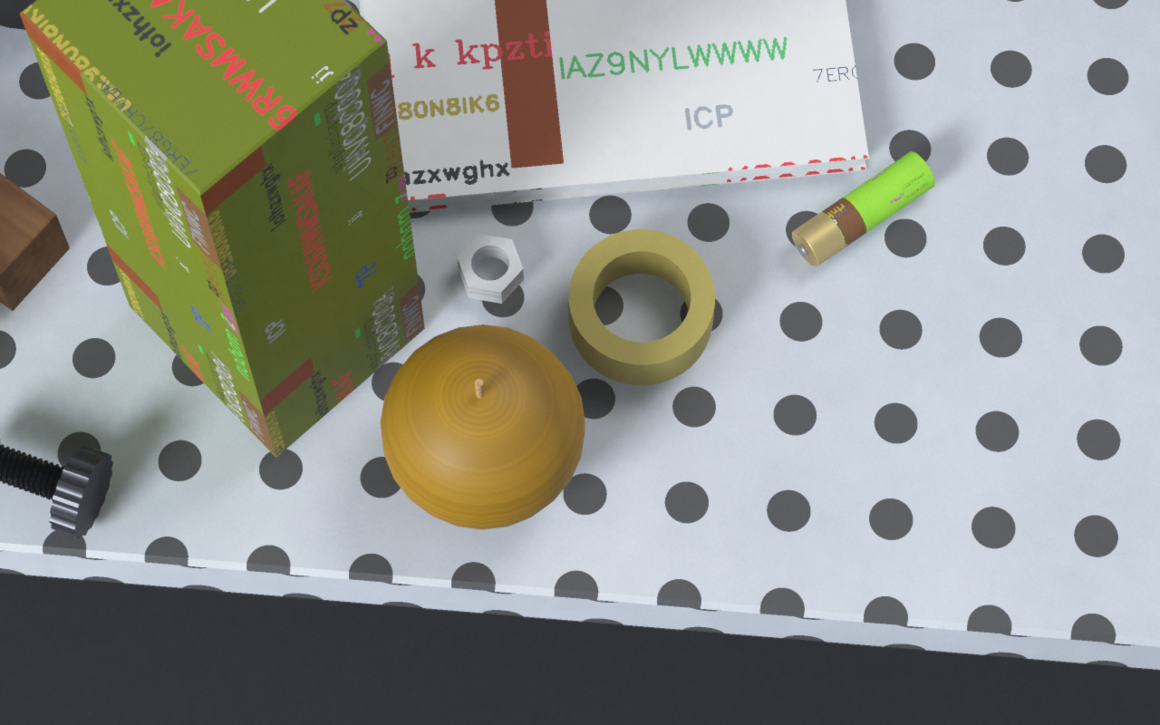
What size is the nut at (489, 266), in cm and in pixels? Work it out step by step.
Physical span ≈ 2.4 cm
Endpoints: (478, 235), (502, 301)
Span in the image = √((502 − 478)² + (301 − 235)²) = 70 px
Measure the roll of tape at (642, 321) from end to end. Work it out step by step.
Physical span ≈ 5.1 cm
Endpoints: (642, 229), (642, 384)
Span in the image = 384 − 229 = 155 px
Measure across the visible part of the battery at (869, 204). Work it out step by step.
Physical span ≈ 5.2 cm
Endpoints: (799, 252), (927, 165)
Span in the image = √((927 − 799)² + (252 − 165)²) = 155 px
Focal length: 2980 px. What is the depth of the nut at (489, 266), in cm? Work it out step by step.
Distance = focal length × physical span ÷ span in the image = 2980 × 2.4 ÷ 70 = 102.2 cm
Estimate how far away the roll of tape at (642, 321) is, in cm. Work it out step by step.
Distance = focal length × physical span ÷ span in the image = 2980 × 5.1 ÷ 155 = 98.1 cm
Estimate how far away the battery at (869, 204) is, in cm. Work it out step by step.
Distance = focal length × physical span ÷ span in the image = 2980 × 5.2 ÷ 155 = 100.0 cm
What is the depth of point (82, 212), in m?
1.000
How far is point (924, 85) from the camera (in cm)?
101.7
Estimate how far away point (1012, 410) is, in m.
0.975
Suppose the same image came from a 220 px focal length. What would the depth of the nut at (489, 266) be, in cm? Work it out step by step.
Distance = focal length × physical span ÷ span in the image = 220 × 2.4 ÷ 70 = 7.5 cm
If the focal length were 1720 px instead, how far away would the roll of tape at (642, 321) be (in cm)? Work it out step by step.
Distance = focal length × physical span ÷ span in the image = 1720 × 5.1 ÷ 155 = 56.6 cm
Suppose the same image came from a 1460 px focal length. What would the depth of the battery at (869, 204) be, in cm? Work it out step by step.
Distance = focal length × physical span ÷ span in the image = 1460 × 5.2 ÷ 155 = 49.0 cm
